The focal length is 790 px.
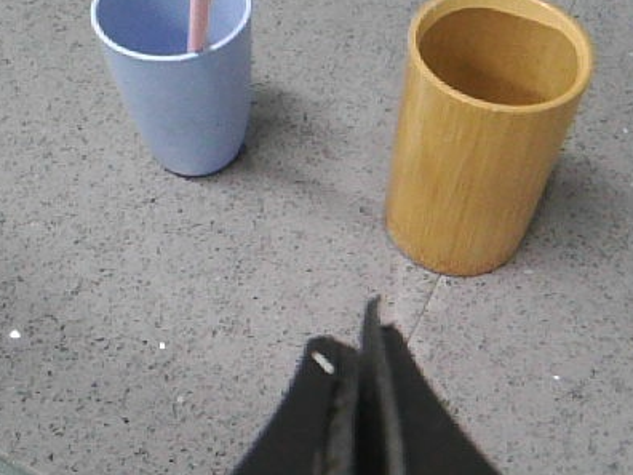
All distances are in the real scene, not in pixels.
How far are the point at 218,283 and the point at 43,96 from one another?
7.13 inches

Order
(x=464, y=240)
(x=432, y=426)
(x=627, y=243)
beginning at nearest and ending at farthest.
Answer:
(x=432, y=426) → (x=464, y=240) → (x=627, y=243)

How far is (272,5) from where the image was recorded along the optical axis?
551 millimetres

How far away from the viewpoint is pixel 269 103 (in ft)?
1.630

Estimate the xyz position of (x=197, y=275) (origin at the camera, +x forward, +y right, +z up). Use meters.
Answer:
(0.424, -0.063, -0.020)

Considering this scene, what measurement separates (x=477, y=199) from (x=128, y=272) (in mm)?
188

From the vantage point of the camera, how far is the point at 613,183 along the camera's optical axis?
46.2 cm

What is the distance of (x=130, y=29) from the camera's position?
16.43 inches

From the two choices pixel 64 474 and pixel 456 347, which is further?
pixel 456 347

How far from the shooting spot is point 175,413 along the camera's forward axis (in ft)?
1.250

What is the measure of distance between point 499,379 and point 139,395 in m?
0.174

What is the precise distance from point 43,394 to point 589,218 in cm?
30.3

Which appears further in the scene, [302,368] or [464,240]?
[464,240]

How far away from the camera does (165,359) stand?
39.7cm

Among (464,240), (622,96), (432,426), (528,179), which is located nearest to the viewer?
(432,426)

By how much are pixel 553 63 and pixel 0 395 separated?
1.000 feet

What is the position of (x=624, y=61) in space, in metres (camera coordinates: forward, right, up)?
(0.522, 0.208, 0.119)

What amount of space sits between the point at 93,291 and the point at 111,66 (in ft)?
0.385

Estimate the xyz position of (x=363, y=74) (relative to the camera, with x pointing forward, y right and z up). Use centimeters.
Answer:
(51.2, 3.1, 10.7)

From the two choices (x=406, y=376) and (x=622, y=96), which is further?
(x=622, y=96)

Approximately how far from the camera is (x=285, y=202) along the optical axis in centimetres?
45.2

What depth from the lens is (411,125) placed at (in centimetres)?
35.7

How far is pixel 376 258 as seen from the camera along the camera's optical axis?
1.413 feet
